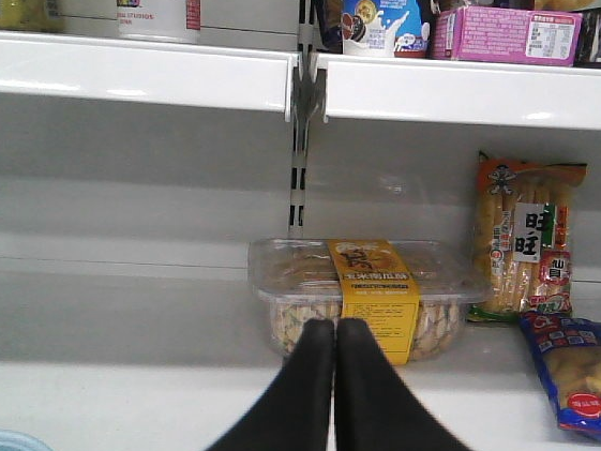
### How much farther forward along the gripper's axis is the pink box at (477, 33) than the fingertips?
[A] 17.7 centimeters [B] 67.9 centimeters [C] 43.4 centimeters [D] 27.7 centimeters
D

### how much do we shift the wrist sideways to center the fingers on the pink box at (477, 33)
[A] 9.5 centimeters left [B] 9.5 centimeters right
B

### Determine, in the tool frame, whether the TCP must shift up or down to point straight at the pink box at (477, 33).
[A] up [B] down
A

